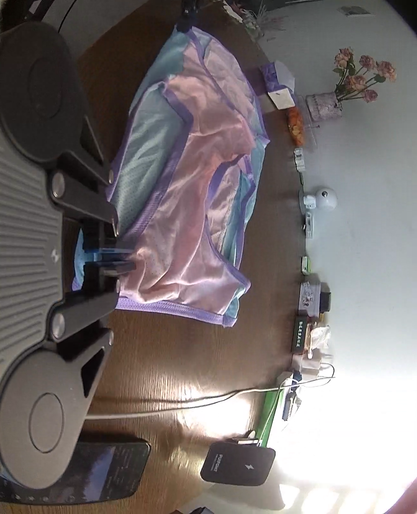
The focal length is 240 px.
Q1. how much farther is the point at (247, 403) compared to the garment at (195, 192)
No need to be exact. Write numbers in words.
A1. Thirteen centimetres.

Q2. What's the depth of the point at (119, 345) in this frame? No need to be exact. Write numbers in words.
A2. Seventeen centimetres.

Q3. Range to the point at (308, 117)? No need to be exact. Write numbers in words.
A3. Seventy-eight centimetres.

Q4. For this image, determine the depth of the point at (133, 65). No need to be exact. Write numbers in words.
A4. Eighteen centimetres.

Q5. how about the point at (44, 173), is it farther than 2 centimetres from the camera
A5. Yes.

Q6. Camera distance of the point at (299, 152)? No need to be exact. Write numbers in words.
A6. Seventy-four centimetres.

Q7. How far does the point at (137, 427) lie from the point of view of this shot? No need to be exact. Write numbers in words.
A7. Seventeen centimetres.

